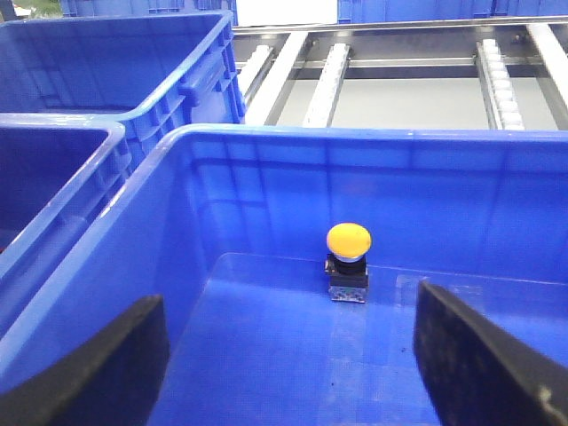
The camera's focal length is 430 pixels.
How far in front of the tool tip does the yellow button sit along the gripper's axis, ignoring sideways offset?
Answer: 231 mm
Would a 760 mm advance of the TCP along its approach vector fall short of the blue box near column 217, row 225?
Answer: Nope
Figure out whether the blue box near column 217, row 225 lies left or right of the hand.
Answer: Left
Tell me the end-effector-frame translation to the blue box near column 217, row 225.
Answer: 66 mm to the left, 104 mm down, 304 mm forward
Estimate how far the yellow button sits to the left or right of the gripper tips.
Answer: 54 mm to the right
